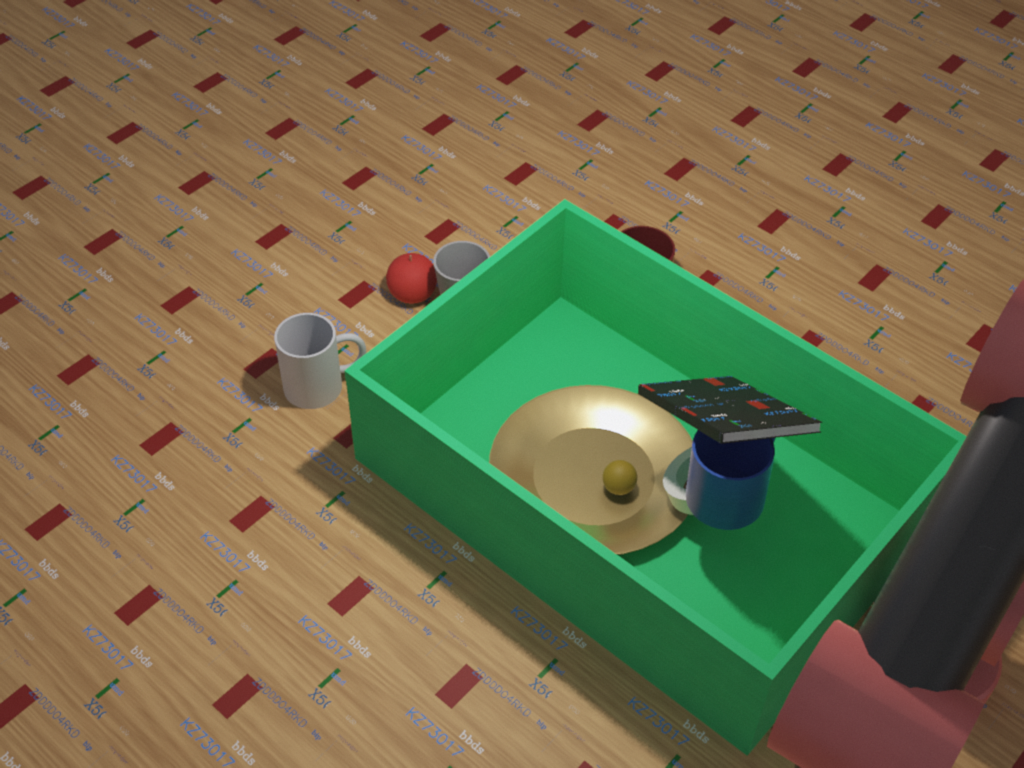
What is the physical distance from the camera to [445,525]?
165.1cm

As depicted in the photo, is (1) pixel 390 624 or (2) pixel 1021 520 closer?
(2) pixel 1021 520

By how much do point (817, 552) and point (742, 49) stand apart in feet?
3.291

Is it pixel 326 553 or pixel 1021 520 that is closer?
pixel 1021 520

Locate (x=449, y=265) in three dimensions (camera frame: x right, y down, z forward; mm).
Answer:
(-85, -161, 1856)

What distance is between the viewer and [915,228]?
2008 millimetres

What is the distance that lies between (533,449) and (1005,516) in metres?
0.819

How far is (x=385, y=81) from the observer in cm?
221.8

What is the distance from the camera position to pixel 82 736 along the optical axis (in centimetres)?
147.2

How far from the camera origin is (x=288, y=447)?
173.0cm

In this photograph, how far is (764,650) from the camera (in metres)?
1.548

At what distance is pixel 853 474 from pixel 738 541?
0.583 ft

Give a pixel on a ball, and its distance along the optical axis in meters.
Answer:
(619, 477), 1.650 meters

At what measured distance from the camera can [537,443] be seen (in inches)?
68.00

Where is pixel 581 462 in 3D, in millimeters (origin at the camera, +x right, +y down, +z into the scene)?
(87, 98, 1712)

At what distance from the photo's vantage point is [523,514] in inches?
58.82

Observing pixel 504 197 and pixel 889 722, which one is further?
pixel 504 197

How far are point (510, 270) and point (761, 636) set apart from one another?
21.80 inches
